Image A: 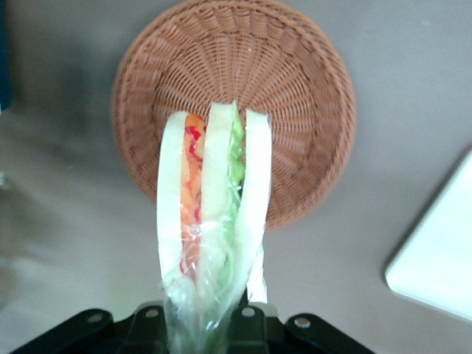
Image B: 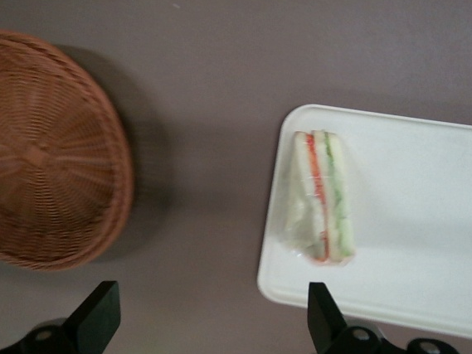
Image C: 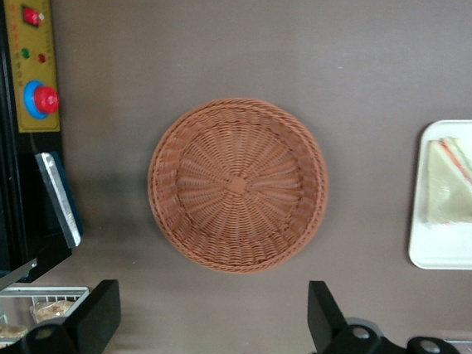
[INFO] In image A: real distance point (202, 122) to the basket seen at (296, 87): 270mm
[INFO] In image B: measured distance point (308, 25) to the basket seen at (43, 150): 355mm
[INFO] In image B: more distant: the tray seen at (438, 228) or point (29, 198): point (29, 198)
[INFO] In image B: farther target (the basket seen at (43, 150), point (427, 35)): the basket seen at (43, 150)
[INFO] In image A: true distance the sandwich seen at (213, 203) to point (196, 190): 10mm
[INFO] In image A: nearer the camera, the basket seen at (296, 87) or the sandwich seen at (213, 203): the sandwich
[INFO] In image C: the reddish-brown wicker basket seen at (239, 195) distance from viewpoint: 564mm
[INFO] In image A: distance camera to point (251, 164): 152mm
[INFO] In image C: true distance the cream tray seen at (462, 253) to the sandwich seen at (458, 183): 158mm
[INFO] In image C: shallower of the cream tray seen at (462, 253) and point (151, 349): the cream tray seen at (462, 253)
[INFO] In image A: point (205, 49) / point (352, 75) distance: 187mm
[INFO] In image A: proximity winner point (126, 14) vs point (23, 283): point (126, 14)
